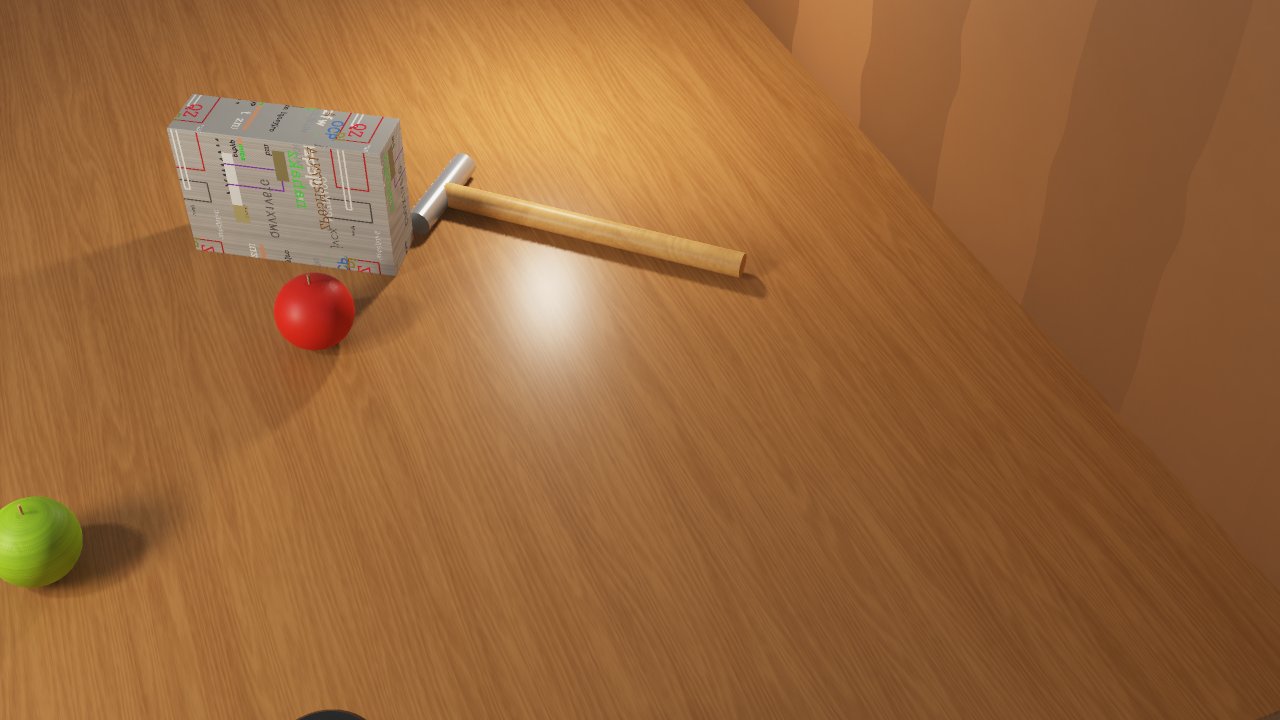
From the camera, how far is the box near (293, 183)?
About 1.39 metres.
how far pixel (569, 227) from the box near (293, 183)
About 0.27 metres.
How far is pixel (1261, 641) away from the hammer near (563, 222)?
About 0.74 metres.
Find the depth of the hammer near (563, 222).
About 1.48 metres.
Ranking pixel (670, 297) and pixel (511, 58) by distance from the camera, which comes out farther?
Pixel (511, 58).
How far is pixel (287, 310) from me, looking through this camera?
About 1.33 metres.
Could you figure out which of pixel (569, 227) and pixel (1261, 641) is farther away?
Pixel (569, 227).
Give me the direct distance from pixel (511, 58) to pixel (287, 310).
About 0.55 metres.
